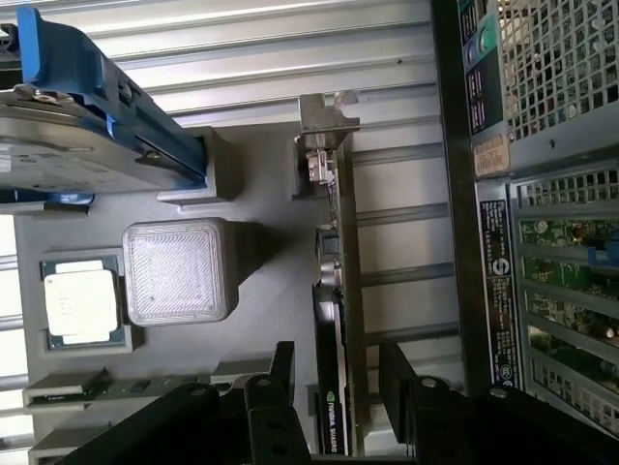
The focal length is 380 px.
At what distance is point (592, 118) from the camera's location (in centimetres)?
13.2

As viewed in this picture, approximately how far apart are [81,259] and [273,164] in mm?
133

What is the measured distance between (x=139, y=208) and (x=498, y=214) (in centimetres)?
22.3

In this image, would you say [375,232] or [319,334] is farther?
[375,232]

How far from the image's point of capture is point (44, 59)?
0.081m

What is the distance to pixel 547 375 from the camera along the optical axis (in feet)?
0.684

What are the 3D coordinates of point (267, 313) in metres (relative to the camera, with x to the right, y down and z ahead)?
(-0.027, 0.049, 0.244)

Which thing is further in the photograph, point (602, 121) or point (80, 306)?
point (80, 306)

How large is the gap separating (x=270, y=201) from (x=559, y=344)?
0.186 metres

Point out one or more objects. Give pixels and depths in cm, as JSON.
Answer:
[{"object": "gpu", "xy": [331, 291], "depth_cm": 17.2}, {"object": "grey holder tray", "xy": [261, 291], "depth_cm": 24.4}, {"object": "processor chip", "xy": [82, 302], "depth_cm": 22.9}]

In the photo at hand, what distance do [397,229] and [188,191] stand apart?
0.131 metres

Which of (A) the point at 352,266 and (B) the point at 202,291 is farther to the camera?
(A) the point at 352,266

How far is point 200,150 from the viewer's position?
200 millimetres

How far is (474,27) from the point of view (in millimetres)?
210

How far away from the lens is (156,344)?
244 millimetres

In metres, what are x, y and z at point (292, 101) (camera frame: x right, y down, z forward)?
(-0.011, -0.088, 0.247)

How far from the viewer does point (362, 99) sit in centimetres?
24.6

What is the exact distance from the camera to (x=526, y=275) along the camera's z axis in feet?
0.745
